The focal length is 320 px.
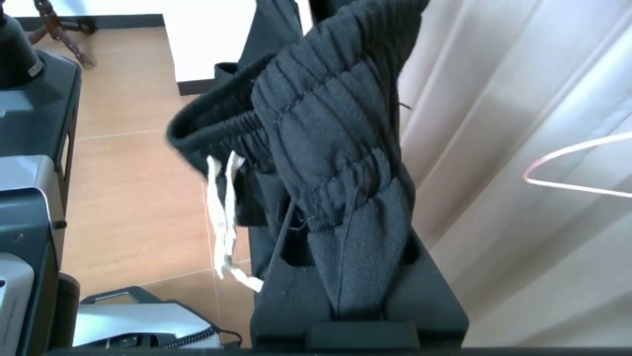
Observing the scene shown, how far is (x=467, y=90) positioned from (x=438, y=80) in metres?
0.114

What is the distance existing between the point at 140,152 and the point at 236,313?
885mm

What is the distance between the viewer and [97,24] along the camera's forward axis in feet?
6.373

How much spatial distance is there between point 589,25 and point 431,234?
81.5 cm

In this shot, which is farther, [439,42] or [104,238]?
[104,238]

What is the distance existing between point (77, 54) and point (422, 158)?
1.924 metres

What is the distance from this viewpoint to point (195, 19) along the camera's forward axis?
1.553m

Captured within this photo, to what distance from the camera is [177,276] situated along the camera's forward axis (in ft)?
3.793

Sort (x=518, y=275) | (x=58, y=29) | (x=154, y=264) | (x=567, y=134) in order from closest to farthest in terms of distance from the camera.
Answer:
(x=567, y=134)
(x=518, y=275)
(x=154, y=264)
(x=58, y=29)

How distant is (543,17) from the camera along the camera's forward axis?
60.7cm

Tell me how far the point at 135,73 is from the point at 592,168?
6.911 ft

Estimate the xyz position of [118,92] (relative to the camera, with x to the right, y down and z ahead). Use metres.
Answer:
(-1.082, -0.473, 1.712)

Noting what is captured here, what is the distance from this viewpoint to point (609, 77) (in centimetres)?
53.2

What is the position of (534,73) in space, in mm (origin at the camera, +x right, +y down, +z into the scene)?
(464, -222, 658)

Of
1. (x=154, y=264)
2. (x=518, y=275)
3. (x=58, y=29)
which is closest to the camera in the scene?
(x=518, y=275)

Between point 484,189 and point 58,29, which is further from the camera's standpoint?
point 58,29

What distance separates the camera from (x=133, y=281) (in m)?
1.112

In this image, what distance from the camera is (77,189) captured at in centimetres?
130.5

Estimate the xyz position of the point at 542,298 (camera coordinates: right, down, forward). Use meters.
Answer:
(0.576, 0.302, 0.788)

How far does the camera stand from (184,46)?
5.373 feet

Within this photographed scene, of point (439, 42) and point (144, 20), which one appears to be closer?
point (439, 42)

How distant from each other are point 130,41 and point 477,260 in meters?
2.320

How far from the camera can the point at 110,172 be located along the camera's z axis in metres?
1.383
